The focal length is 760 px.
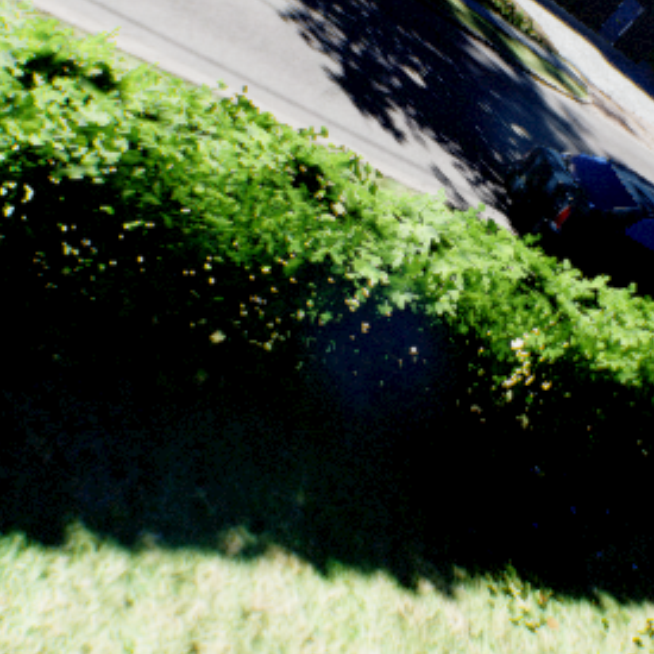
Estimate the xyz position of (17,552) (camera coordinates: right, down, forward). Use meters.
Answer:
(-1.54, 1.12, 4.56)

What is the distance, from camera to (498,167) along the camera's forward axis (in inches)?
497

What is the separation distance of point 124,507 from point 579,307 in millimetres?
4074

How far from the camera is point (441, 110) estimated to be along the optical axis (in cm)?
1285

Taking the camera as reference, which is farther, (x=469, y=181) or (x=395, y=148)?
(x=469, y=181)

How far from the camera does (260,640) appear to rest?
4940 millimetres

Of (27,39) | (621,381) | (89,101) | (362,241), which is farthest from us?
(621,381)

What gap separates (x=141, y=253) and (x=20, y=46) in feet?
4.22

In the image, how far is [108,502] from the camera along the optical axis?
4.99 m

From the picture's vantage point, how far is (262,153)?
17.3ft

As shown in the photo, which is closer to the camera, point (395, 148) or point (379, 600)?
point (379, 600)

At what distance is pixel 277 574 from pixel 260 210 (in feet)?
7.70

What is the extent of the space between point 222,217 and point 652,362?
399 cm

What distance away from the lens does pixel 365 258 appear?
5.01 metres

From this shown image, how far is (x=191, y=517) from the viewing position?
5217 millimetres

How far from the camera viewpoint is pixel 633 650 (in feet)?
21.7

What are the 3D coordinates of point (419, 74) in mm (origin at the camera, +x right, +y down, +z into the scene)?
(1721, -4689, 13459)

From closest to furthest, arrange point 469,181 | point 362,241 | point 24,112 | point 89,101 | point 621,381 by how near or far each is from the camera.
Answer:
point 24,112 → point 89,101 → point 362,241 → point 621,381 → point 469,181

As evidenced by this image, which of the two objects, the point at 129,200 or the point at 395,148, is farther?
the point at 395,148

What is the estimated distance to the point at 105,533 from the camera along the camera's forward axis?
191 inches

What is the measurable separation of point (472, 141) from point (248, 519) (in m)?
9.07

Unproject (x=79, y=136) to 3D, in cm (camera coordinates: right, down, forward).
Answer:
(-125, -102, 416)

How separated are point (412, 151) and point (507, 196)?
6.66 ft
